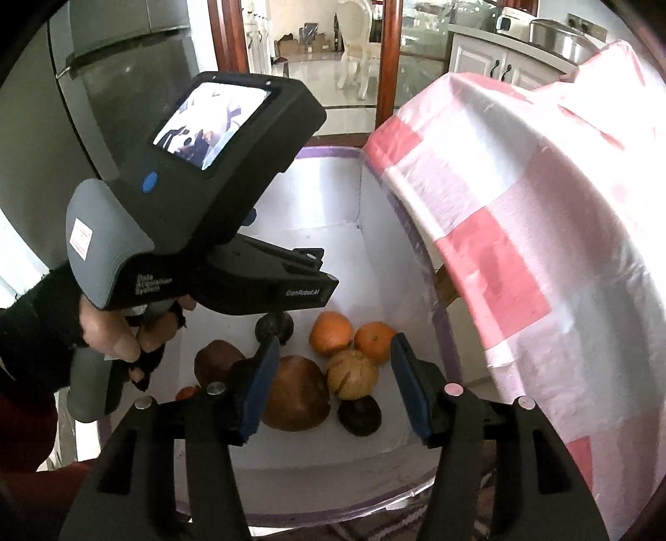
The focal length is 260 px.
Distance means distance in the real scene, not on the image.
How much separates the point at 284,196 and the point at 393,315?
192 millimetres

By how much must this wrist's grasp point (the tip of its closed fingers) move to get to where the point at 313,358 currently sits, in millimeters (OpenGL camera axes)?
(-22, -46, -119)

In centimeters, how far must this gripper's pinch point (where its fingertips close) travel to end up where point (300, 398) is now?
7.9

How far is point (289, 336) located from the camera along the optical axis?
0.252 meters

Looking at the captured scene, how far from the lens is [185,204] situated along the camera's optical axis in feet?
0.244

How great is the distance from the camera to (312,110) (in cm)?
9.0

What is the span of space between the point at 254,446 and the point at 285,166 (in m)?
0.236

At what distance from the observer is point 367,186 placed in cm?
27.2

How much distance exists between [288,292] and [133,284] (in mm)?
75

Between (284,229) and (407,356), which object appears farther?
(284,229)

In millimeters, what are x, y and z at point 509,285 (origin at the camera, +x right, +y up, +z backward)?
(74, -4, -91)

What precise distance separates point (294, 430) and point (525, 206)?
0.689 ft

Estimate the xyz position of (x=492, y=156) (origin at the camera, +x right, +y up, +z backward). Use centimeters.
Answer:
(7.7, 5.8, -9.9)

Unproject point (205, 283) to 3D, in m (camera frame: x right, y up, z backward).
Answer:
(-0.048, -0.003, -0.087)

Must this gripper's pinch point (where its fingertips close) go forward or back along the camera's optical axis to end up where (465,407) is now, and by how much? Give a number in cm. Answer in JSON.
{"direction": "back", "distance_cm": 6.6}

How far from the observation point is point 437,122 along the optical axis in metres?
0.122

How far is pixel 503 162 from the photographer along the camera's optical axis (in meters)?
0.093

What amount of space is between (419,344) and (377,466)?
10.8 cm

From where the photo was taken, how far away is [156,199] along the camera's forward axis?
0.077 m

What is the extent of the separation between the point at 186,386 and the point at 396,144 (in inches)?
11.67

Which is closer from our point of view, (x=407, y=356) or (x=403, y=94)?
(x=407, y=356)

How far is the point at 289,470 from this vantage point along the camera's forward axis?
0.599 feet

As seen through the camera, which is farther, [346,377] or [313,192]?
[313,192]

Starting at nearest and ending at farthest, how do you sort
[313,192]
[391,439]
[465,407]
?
[465,407]
[391,439]
[313,192]

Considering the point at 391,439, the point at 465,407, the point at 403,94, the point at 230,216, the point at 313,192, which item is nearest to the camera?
the point at 465,407

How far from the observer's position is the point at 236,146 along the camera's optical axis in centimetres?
7.7

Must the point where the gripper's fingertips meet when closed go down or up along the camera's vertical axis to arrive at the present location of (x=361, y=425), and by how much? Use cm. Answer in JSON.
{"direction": "down", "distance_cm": 9.2}
